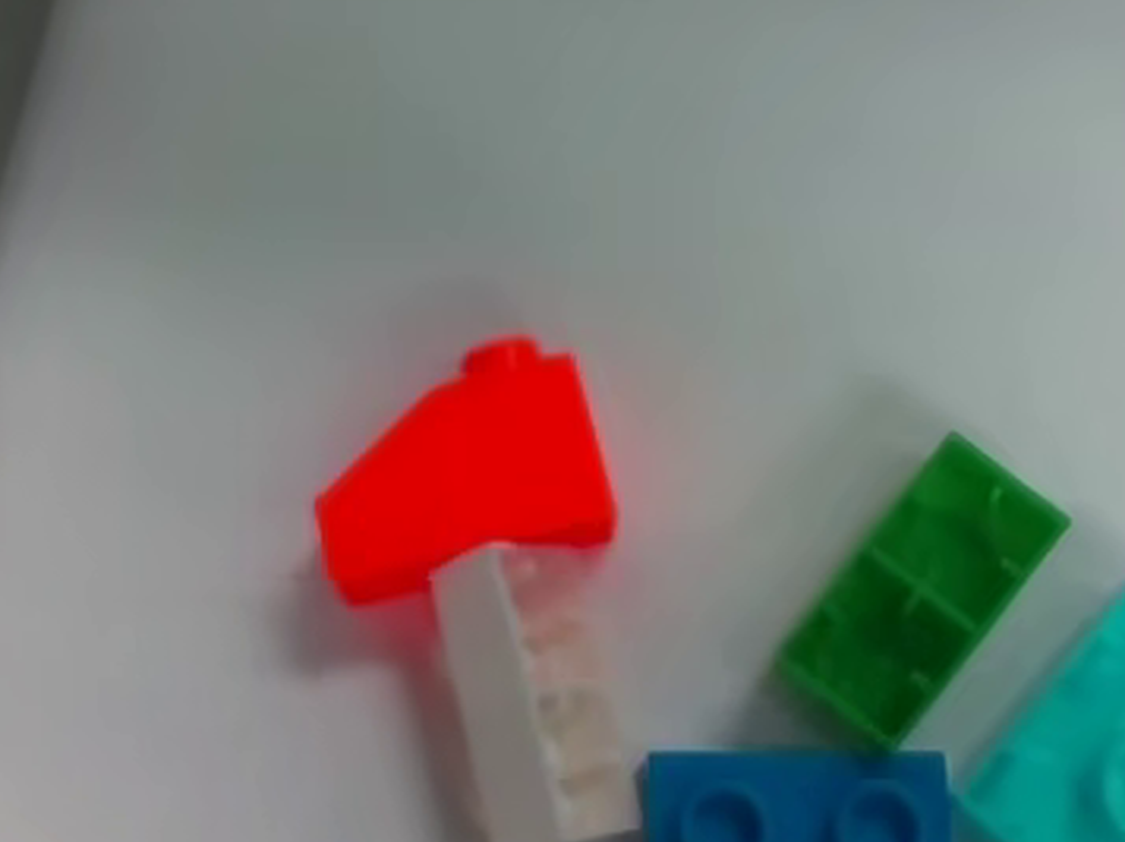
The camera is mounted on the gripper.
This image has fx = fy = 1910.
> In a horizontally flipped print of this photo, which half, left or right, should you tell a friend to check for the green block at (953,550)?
left
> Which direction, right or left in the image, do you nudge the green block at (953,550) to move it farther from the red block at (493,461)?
right
